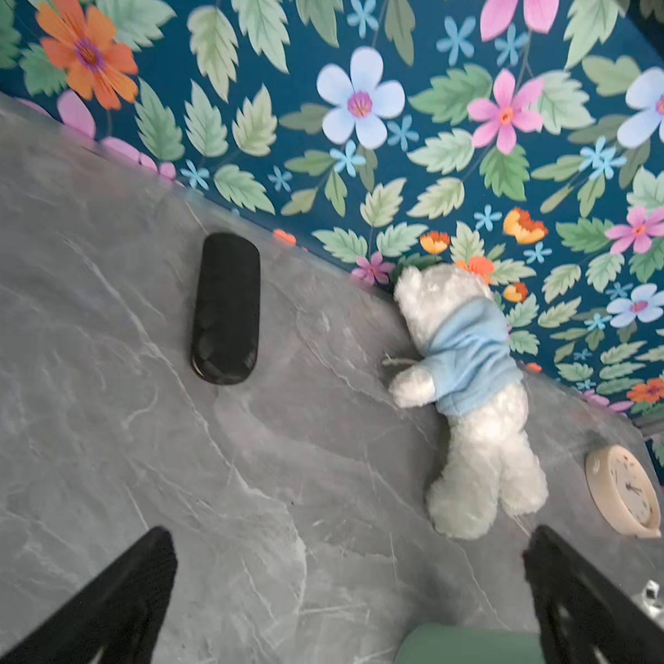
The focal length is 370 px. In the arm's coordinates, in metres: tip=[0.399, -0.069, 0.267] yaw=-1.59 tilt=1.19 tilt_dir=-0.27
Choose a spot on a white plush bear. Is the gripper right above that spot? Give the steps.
White plush bear: pixel (468, 377)
Going straight down, the gripper lands at: (172, 604)
Offset right in the image ≈ 0.243 m
Offset up in the image ≈ 0.201 m
Image right, in the arm's axes = (cos(yaw), sin(yaw)) = (cos(-1.59), sin(-1.59)) = (-0.019, -1.000)
Image up, in the arm's axes = (-sin(yaw), cos(yaw)) = (1.000, -0.019)
Move = offset right * image right + offset up * image up = 0.243 * (-0.019, -1.000) + 0.201 * (1.000, -0.019) = (0.196, -0.247) m
Target = tip + move = (0.399, -0.069) + (0.196, -0.247) = (0.595, -0.316) m
Length of the move = sqrt(0.196^2 + (-0.247)^2) = 0.315 m
Lined up (within 0.02 m)? 0.315 >= 0.02, so no
